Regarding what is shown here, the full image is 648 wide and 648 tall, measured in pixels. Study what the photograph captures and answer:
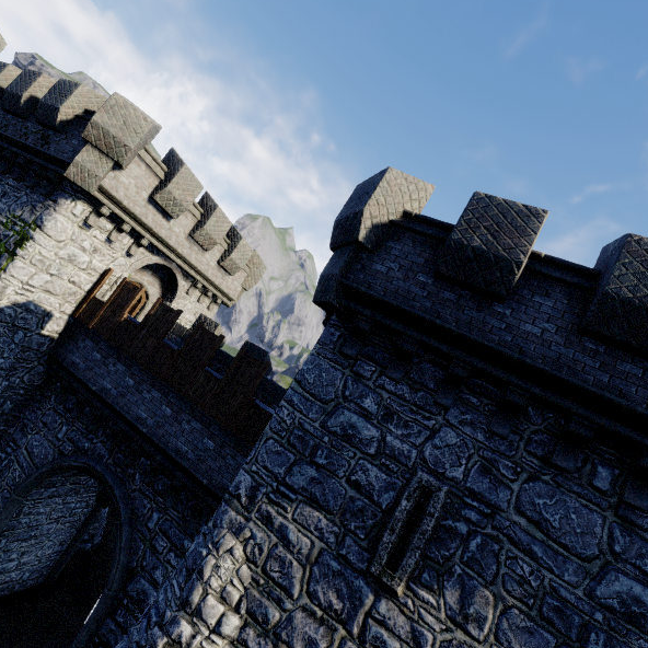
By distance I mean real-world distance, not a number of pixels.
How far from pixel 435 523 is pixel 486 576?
0.99 metres

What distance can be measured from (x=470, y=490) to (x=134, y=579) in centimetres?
983

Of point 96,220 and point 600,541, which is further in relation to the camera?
point 96,220

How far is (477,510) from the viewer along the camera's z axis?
5.92 m

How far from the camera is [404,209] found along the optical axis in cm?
768

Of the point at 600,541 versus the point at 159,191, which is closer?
the point at 600,541

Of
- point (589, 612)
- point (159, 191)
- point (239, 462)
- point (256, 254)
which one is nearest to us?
point (589, 612)

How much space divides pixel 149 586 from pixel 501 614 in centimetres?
921

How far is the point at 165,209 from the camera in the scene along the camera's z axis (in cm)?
1362

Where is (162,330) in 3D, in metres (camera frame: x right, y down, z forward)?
(-5.48, 0.19, 11.79)

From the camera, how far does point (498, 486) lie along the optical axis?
597 cm

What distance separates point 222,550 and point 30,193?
43.4ft

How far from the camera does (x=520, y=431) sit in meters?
6.16

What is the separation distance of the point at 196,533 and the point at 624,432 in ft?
33.9

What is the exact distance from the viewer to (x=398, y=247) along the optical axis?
7359 millimetres

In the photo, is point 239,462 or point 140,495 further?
point 140,495

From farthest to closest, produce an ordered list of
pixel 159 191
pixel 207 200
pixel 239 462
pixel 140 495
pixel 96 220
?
pixel 207 200 → pixel 159 191 → pixel 96 220 → pixel 140 495 → pixel 239 462

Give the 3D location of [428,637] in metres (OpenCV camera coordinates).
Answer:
(1.61, 4.82, 5.52)

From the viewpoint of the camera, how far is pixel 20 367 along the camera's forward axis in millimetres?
12290

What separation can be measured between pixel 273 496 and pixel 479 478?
3745 millimetres

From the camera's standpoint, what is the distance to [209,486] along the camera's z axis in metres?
9.82

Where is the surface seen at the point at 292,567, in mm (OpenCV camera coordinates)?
(-555, 4288, 6259)

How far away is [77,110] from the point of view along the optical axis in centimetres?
1192
